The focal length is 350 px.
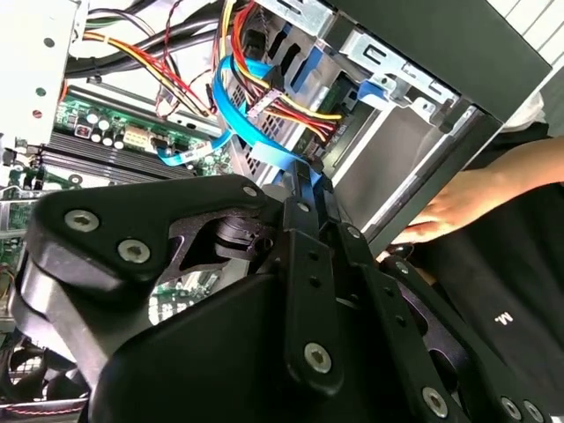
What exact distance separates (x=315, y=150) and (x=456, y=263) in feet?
1.976

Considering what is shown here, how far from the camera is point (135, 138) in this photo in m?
0.300

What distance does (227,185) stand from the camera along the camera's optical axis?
109 millimetres

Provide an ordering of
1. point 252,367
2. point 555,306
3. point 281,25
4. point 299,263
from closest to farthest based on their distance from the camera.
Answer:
point 252,367, point 299,263, point 281,25, point 555,306

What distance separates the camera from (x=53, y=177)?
0.313m

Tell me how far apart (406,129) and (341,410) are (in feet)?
0.750

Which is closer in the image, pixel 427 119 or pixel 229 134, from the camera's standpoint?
pixel 427 119

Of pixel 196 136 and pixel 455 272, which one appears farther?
pixel 455 272

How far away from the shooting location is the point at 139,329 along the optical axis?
0.227ft

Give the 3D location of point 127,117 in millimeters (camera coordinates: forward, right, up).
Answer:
(296, -131, 79)

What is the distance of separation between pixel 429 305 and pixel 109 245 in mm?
92

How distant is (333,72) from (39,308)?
0.169 meters

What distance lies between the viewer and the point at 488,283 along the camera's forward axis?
63.7 cm

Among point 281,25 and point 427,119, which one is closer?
point 427,119

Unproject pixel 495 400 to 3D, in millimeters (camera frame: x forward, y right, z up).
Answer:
(80, 50, -44)

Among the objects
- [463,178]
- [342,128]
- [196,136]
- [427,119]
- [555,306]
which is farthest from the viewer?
[555,306]

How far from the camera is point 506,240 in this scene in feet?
2.051

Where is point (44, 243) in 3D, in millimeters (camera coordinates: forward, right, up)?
(65, -45, -6)

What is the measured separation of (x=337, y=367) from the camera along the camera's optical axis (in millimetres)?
66

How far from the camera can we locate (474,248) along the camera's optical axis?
659 millimetres

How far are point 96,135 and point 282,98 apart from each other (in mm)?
199

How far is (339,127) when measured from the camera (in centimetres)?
18.6

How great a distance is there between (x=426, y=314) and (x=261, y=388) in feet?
0.213
